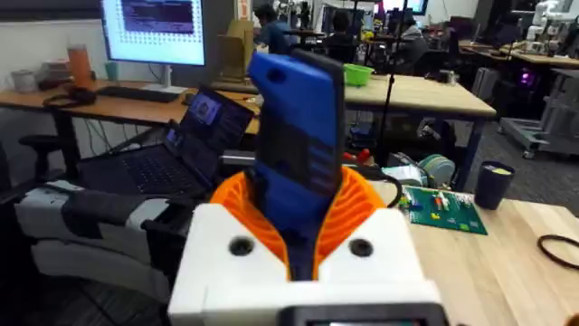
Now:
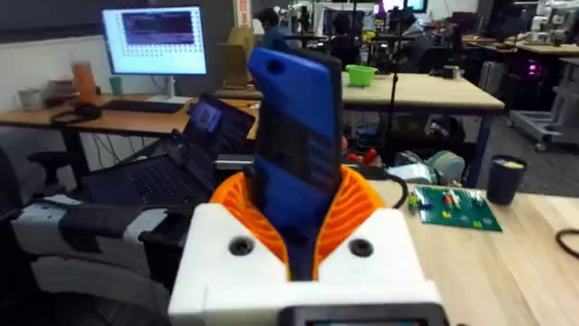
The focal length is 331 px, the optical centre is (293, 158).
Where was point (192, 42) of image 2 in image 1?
[191, 32]
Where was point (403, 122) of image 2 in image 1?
[397, 123]
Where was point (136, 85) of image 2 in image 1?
[132, 72]
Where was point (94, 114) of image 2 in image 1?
[88, 99]
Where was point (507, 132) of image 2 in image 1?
[497, 138]
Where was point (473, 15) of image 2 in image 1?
[471, 21]
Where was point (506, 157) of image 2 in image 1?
[495, 163]
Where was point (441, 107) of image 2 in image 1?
[435, 111]
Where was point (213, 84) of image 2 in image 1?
[210, 75]
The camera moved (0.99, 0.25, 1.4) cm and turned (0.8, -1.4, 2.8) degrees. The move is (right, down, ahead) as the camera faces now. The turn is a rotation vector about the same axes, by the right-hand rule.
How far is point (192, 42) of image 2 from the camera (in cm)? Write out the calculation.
Same point in image 1: (191, 32)
Lens distortion: small
With the camera's turn undone = (191, 32) rotated by (-0.8, 1.4, -2.8) degrees = (194, 43)
Disparity in x = 194 - 192 = 2 px, too small to triangulate
Depth ~ 167.8 cm
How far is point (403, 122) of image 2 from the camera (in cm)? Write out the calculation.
Same point in image 1: (397, 123)
Lens distortion: small
With the camera's turn undone = (397, 123) rotated by (-0.8, 1.4, -2.8) degrees = (404, 122)
Disparity in x = 404 - 403 = 1 px, too small to triangulate
Depth ~ 257.9 cm
